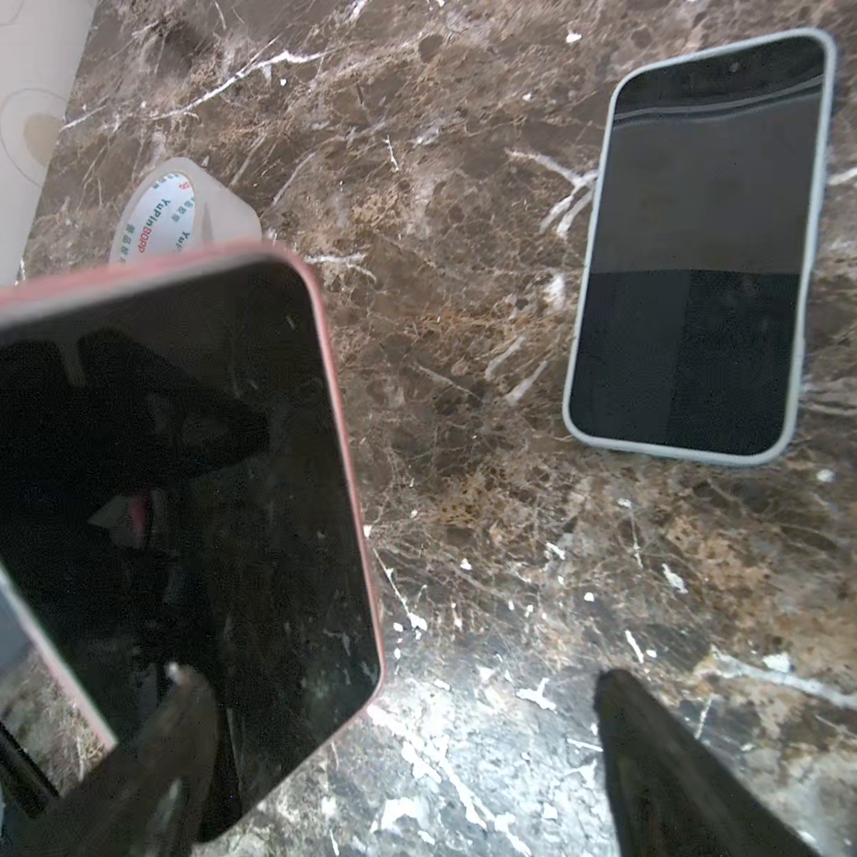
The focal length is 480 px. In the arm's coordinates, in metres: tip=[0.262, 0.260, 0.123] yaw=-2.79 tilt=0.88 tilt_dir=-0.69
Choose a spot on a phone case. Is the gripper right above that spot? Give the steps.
Phone case: at (790, 33)
Spot straight below the gripper: (557, 634)
Error right in the picture ≈ 0.104 m
Error up in the picture ≈ 0.198 m
Picture right, in the arm's axes = (cos(yaw), sin(yaw)) = (cos(-2.79), sin(-2.79)) = (-0.939, -0.344)
Picture up, in the arm's axes = (-sin(yaw), cos(yaw)) = (0.344, -0.939)
Move = error right · picture right + error up · picture up = 0.104 · (-0.939, -0.344) + 0.198 · (0.344, -0.939) = (-0.030, -0.222) m
Target = tip + move = (0.262, 0.260) + (-0.030, -0.222) = (0.232, 0.038) m
Length of the move = √((-0.030)² + (-0.222)²) = 0.224 m
Lined up (within 0.02 m)? 0.224 ≥ 0.02, so no
